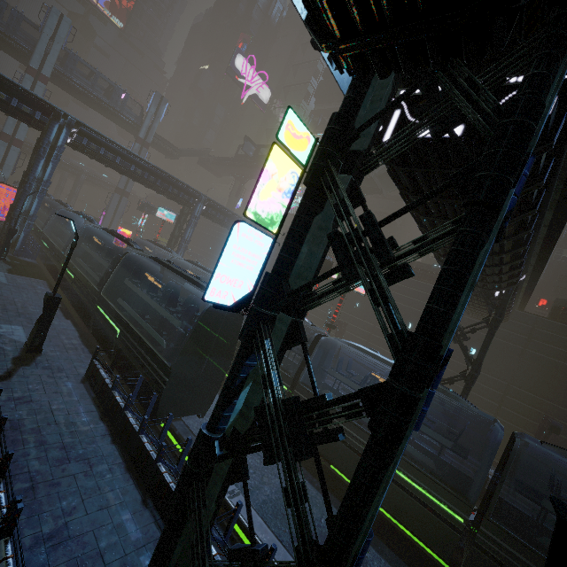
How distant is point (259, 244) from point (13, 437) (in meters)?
8.83

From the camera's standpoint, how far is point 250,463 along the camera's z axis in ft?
39.6

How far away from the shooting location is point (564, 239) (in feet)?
101

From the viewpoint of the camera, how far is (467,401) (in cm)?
1128

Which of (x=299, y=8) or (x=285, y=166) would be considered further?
(x=299, y=8)

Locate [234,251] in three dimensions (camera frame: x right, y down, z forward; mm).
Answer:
(-742, -488, 4277)

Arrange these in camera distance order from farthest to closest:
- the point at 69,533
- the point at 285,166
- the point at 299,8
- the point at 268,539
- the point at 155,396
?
the point at 155,396 > the point at 268,539 > the point at 299,8 > the point at 69,533 > the point at 285,166

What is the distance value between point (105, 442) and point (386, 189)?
40.0m

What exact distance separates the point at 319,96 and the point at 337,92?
4635mm

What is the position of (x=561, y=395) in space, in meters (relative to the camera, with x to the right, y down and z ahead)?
(21.00, 8.47, 21.44)

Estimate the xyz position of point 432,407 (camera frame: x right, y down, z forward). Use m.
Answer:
(13.71, 11.35, 26.03)

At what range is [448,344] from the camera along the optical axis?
153 inches

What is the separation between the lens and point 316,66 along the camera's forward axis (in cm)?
6956

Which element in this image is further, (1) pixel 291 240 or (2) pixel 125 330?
(2) pixel 125 330

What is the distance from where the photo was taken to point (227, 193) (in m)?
77.8

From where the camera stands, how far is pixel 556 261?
101ft

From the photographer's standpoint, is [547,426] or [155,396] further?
[547,426]

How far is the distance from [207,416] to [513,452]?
12448mm

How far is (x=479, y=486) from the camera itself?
965cm

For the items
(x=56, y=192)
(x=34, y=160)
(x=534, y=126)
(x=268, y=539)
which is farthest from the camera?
(x=56, y=192)

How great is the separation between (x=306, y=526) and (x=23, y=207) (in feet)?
96.2

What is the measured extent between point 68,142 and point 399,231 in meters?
43.3

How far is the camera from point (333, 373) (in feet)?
45.4
